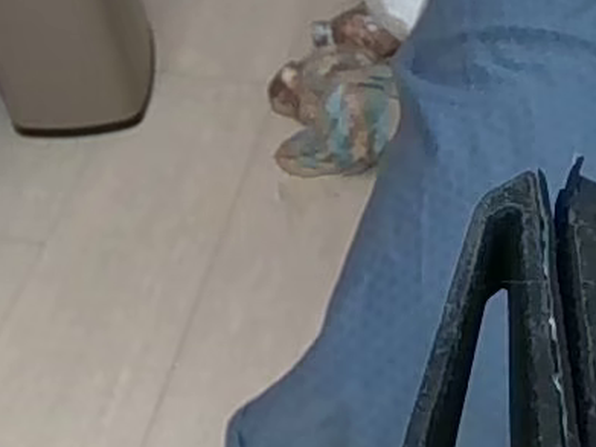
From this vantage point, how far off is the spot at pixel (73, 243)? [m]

~1.140 meters

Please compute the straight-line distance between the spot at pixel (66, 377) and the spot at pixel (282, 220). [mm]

~280 millimeters

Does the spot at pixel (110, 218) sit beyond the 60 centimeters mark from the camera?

Yes

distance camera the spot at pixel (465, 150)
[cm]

~43.2 centimeters

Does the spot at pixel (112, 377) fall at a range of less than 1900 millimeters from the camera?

Yes

